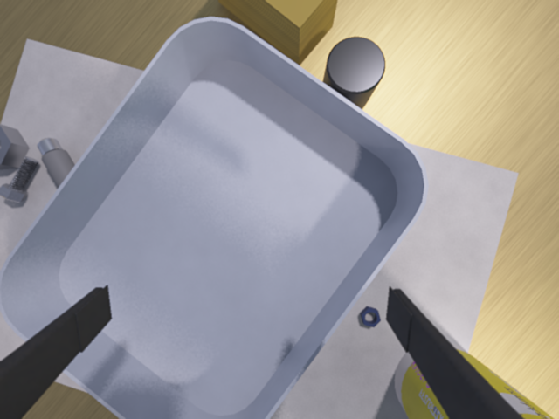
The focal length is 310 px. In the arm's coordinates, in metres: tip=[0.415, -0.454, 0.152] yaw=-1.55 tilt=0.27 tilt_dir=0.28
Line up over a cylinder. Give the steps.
Cylinder: at (355, 69)
Going straight down, the gripper lands at: (272, 260)
Error right in the picture ≈ 0.055 m
Error up in the picture ≈ 0.129 m
Picture right, in the arm's axes = (cos(yaw), sin(yaw)) = (cos(-1.55), sin(-1.55)) = (0.021, -1.000)
Picture up, in the arm's axes = (-sin(yaw), cos(yaw)) = (1.000, 0.021)
Move = error right × picture right + error up × picture up = 0.055 × (0.021, -1.000) + 0.129 × (1.000, 0.021) = (0.130, -0.052) m
Goal = tip + move = (0.415, -0.454) + (0.130, -0.052) = (0.545, -0.506) m
Length of the move = √(0.130² + (-0.052)²) = 0.140 m
Lined up to begin with (within 0.02 m)? 0.140 ≥ 0.02, so no
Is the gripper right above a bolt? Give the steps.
Bolt: at (19, 181)
Going straight down, the gripper lands at: (272, 260)
Error right in the picture ≈ -0.200 m
Error up in the picture ≈ 0.061 m
Picture right, in the arm's axes = (cos(yaw), sin(yaw)) = (cos(-1.55), sin(-1.55)) = (0.021, -1.000)
Picture up, in the arm's axes = (-sin(yaw), cos(yaw)) = (1.000, 0.021)
Move = error right × picture right + error up × picture up = -0.200 × (0.021, -1.000) + 0.061 × (1.000, 0.021) = (0.057, 0.201) m
Goal = tip + move = (0.415, -0.454) + (0.057, 0.201) = (0.472, -0.253) m
Length of the move = √(0.057² + 0.201²) = 0.209 m
Lined up (within 0.02 m)? 0.209 ≥ 0.02, so no
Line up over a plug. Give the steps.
Plug: at (55, 160)
Going straight down, the gripper lands at: (272, 260)
Error right in the picture ≈ -0.165 m
Error up in the picture ≈ 0.075 m
Picture right, in the arm's axes = (cos(yaw), sin(yaw)) = (cos(-1.55), sin(-1.55)) = (0.021, -1.000)
Picture up, in the arm's axes = (-sin(yaw), cos(yaw)) = (1.000, 0.021)
Move = error right × picture right + error up × picture up = -0.165 × (0.021, -1.000) + 0.075 × (1.000, 0.021) = (0.072, 0.167) m
Goal = tip + move = (0.415, -0.454) + (0.072, 0.167) = (0.487, -0.287) m
Length of the move = √(0.072² + 0.167²) = 0.182 m
Lined up to begin with (within 0.02 m)? 0.182 ≥ 0.02, so no
